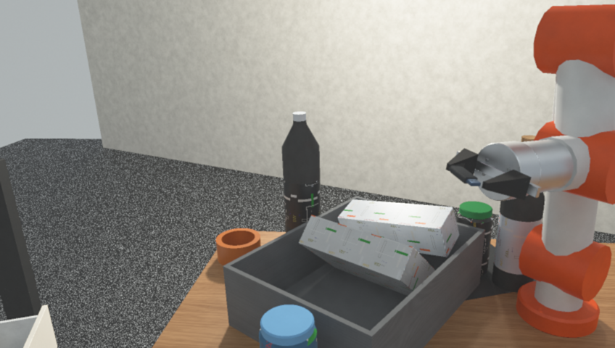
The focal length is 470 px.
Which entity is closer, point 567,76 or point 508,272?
point 567,76

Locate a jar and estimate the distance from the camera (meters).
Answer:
(288, 328), 0.605 meters

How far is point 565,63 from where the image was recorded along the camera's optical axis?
0.66 meters

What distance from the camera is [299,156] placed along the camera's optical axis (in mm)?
1053

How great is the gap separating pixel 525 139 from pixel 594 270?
24.4 centimetres

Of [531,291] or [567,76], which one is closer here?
[567,76]

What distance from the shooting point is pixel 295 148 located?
1052 mm

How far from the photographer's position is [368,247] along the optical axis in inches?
32.31

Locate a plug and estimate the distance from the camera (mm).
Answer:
[464,175], 555 mm

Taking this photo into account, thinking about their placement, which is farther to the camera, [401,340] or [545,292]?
[545,292]

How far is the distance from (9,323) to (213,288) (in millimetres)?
637

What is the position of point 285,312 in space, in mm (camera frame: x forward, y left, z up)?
(637, 30, -187)

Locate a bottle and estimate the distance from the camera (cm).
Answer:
[301,173], 106.6 cm

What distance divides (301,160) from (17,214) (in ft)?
4.47

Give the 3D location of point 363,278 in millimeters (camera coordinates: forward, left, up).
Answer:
(971, -116, -216)

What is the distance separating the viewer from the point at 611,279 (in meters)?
0.95

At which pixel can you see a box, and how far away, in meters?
(366, 255), 0.815 meters

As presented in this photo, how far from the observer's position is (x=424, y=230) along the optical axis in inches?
34.47

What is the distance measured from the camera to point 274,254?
89.2 cm

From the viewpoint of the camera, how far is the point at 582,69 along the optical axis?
2.095 feet

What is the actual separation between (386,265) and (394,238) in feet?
0.50
